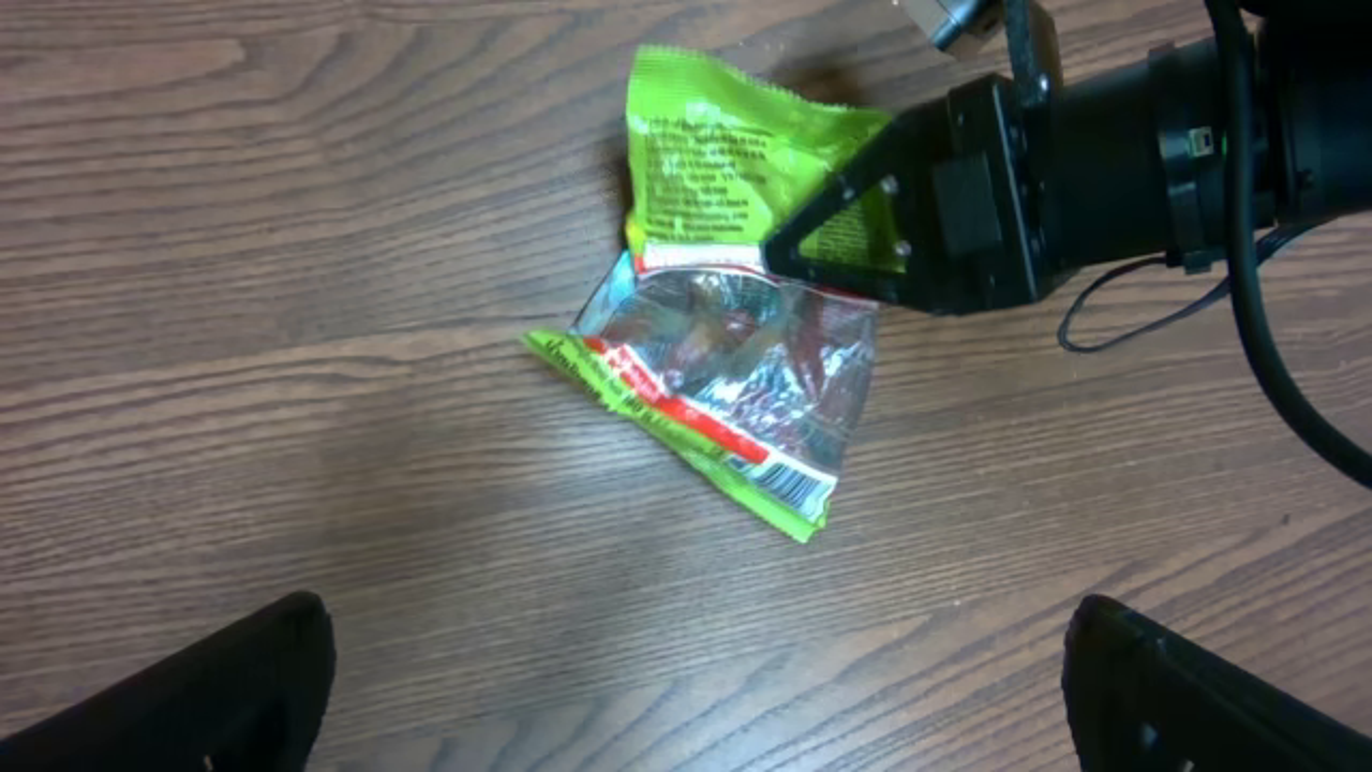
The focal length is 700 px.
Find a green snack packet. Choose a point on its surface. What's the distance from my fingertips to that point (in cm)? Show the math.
Where the fingertips would meet: pixel (682, 635), depth ≈ 9.5 cm
Green snack packet: pixel (721, 352), depth ≈ 27.5 cm
Ahead = object depth - fingertip depth = 27.5 - 9.5 = 18.0 cm
Right of the fingertips ≈ 1.3 cm
Down from the fingertips ≈ -4.8 cm
Total distance = √(ahead² + right² + down²) = √(18.0² + 1.3² + (-4.8)²) = 18.7 cm
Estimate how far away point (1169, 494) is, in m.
0.337
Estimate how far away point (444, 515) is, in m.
0.277
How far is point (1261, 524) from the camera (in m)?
0.346
